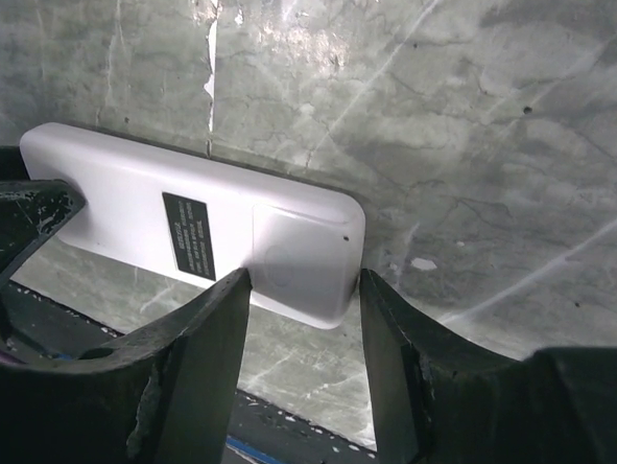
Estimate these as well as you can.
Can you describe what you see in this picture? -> A white, elongated plastic device with a dark label lies on a worn, grey, scratched surface, with black gripper fingers around one end of it.
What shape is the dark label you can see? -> A narrow rectangle
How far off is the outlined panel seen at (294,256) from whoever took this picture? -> Depth: 13.8 cm.
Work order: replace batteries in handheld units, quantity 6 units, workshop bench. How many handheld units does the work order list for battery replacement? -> The work order lists 6 units.
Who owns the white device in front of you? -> I can't tell from the photo who owns it.
